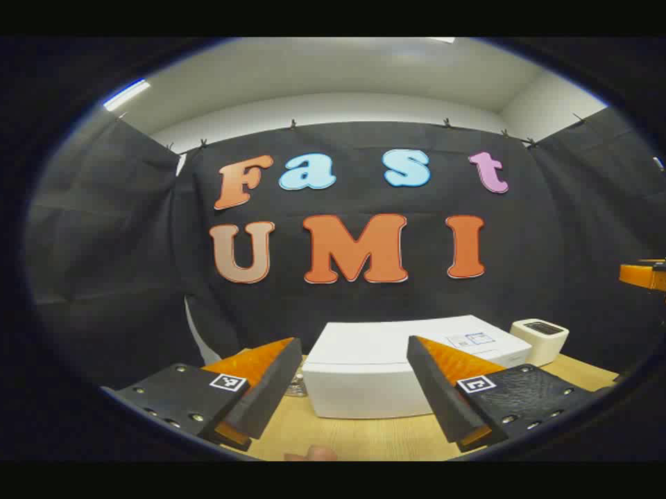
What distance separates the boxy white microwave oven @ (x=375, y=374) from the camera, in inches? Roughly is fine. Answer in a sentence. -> Seen from the camera, the boxy white microwave oven @ (x=375, y=374) lies at a depth of 14 inches.
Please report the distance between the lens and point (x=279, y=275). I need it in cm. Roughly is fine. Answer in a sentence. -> The depth of point (x=279, y=275) is 87 centimeters.
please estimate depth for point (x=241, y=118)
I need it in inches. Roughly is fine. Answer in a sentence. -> Point (x=241, y=118) has a depth from the camera of 48 inches.
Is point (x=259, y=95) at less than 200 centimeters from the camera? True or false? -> True
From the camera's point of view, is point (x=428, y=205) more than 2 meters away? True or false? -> False
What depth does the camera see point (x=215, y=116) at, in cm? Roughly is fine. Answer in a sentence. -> The camera sees point (x=215, y=116) at a depth of 124 centimeters.
